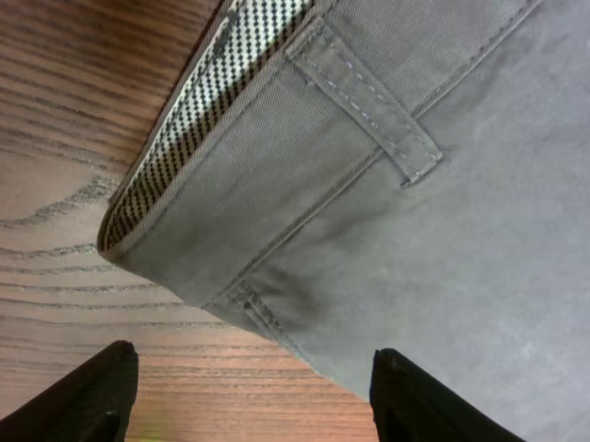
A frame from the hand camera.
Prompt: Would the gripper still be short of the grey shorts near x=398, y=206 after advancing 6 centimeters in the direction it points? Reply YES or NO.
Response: NO

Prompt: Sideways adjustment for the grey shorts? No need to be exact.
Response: Right 5 centimeters

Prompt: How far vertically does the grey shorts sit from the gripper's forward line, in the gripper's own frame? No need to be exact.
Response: Up 2 centimeters

